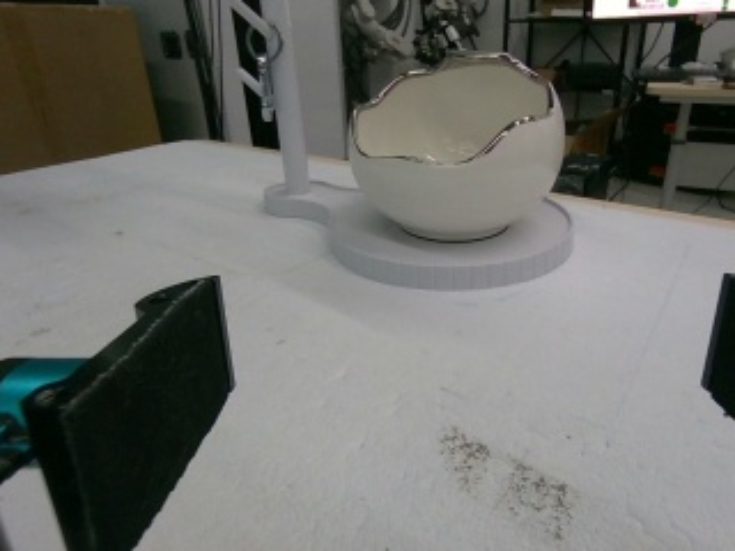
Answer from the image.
Which one is closer to the lens, the spot at pixel (651,458) or the spot at pixel (251,324), in this image?

the spot at pixel (651,458)

Camera distance of the spot at pixel (570,425)?

0.180 metres

What depth does the camera see the spot at pixel (86,129) at?

1.944 metres

Work out how far the spot at pixel (701,458) is from the camera's viewpoint.

0.160 metres

